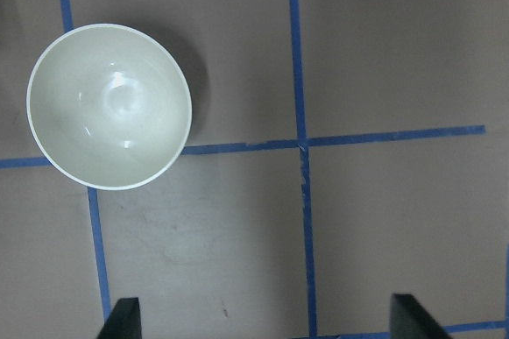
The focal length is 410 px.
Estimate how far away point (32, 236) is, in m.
0.48
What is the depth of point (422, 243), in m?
0.49
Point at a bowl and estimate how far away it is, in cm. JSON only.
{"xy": [109, 103], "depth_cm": 44.9}
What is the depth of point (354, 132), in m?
0.46
